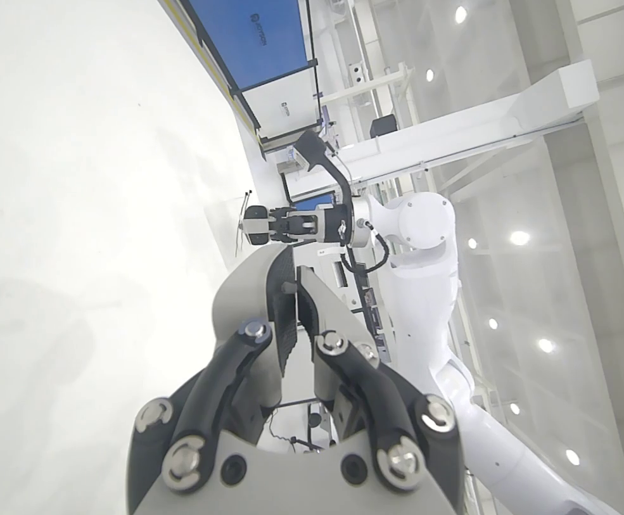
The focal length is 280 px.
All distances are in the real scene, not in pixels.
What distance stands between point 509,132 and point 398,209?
10.756 feet

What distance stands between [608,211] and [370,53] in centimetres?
367.3

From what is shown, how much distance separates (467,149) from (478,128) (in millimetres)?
200

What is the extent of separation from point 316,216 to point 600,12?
3.944 meters

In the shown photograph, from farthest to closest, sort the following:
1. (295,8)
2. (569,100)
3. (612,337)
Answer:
(612,337) > (569,100) > (295,8)

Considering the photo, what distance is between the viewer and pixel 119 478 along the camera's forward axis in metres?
0.157

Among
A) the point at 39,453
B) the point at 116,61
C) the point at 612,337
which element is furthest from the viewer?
the point at 612,337

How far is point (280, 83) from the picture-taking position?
2435 mm

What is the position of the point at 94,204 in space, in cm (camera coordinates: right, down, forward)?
(-15.3, -3.7, 18.5)

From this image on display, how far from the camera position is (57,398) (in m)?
0.135

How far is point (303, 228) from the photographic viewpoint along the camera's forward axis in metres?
0.378

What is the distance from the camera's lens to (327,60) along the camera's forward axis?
4.076m

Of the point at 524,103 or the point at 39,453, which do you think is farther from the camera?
the point at 524,103

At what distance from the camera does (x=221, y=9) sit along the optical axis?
5.479ft

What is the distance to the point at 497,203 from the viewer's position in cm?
384.0

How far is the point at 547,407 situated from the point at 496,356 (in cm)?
78.6

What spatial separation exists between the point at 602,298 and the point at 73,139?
416.6 cm

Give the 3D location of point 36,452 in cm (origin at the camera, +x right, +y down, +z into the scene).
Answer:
(-12.6, 8.9, 12.0)

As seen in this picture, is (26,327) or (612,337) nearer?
(26,327)

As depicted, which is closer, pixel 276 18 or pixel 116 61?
pixel 116 61

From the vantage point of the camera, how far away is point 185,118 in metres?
0.370

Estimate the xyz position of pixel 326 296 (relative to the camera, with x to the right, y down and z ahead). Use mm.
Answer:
(5, 15, 110)

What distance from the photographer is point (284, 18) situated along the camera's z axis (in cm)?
185.7
